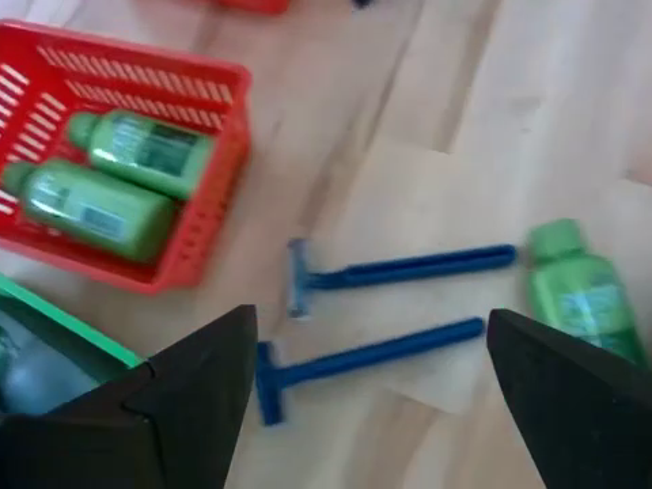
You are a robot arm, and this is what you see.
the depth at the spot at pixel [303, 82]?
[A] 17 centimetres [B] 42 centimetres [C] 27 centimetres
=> [C] 27 centimetres
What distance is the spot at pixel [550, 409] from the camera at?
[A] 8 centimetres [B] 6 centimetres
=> [A] 8 centimetres
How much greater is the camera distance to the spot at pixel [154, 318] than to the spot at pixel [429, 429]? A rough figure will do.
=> 3 centimetres
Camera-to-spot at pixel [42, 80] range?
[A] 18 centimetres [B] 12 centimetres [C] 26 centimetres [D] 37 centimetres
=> [C] 26 centimetres
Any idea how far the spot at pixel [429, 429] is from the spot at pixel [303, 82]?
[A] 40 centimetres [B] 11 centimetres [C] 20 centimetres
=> [C] 20 centimetres
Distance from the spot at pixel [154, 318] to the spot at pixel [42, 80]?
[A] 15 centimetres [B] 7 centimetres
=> [A] 15 centimetres
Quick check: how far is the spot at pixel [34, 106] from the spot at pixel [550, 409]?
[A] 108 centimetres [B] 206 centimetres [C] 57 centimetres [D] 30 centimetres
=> [D] 30 centimetres
